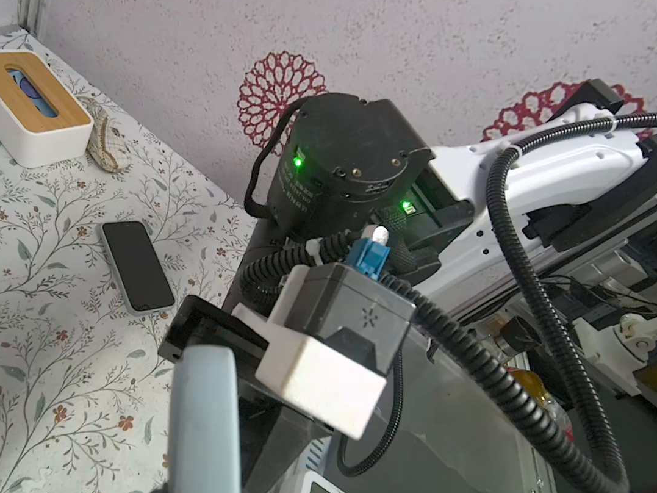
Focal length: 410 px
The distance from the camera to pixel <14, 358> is 36 cm.
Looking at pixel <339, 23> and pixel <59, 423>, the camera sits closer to pixel <59, 423>.
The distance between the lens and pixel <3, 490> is 29 cm.
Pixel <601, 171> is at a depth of 40 cm.
